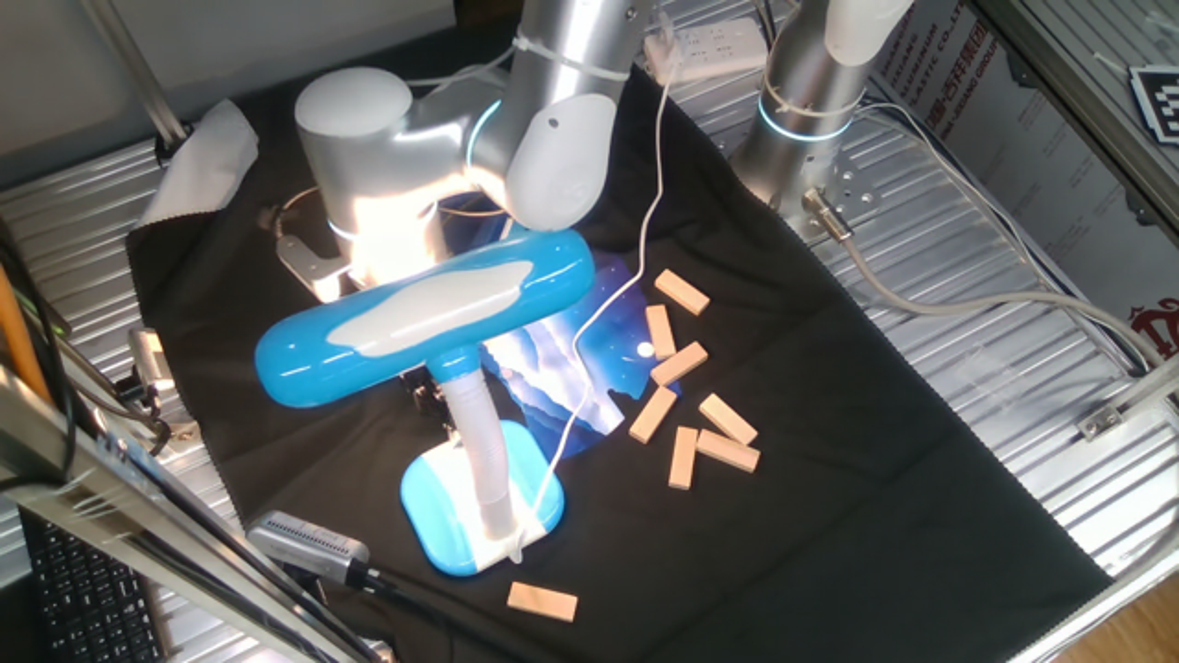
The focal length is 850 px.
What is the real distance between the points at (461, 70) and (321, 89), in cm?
13.6
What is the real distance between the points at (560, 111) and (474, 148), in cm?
9.3
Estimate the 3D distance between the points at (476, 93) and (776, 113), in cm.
49.5
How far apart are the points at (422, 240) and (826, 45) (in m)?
0.51
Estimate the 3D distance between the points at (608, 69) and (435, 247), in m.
0.25
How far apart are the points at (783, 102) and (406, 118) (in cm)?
54.4
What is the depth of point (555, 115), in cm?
66.4
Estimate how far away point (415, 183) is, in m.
0.74
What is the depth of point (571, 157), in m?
0.68
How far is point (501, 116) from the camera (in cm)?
69.4
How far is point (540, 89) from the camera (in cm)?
66.3
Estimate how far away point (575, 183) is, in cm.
70.1
